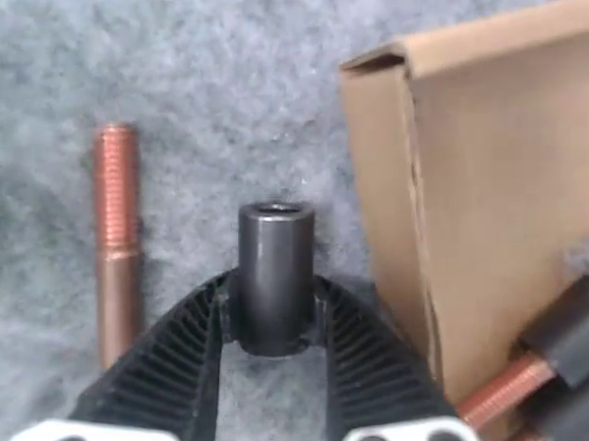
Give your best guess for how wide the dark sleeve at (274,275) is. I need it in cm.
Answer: approx. 2.2 centimetres
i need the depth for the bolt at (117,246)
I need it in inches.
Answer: approx. 5.1 inches
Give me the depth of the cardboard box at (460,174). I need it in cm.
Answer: approx. 15.0 centimetres
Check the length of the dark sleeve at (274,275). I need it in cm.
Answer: approx. 4.0 centimetres
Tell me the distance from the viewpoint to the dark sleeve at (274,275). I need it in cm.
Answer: approx. 11.5 centimetres
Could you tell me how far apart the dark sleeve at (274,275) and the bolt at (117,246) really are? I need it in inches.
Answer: approx. 1.9 inches
